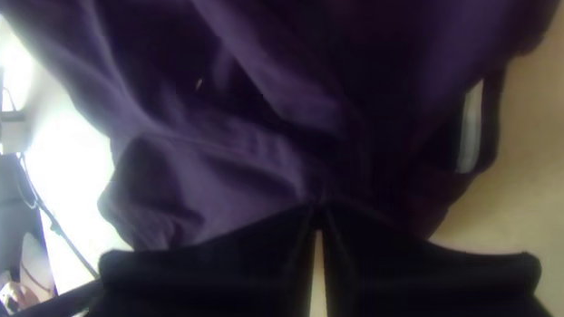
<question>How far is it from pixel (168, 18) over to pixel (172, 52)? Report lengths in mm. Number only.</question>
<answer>25</answer>
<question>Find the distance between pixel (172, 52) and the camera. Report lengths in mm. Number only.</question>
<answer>172</answer>
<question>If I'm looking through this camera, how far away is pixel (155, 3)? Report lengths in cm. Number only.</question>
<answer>17.7</answer>
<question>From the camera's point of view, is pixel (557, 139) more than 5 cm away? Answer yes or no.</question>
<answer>Yes.</answer>
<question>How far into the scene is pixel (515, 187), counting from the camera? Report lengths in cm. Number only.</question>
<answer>12.2</answer>
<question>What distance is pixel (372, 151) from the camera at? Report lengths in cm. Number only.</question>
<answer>11.6</answer>
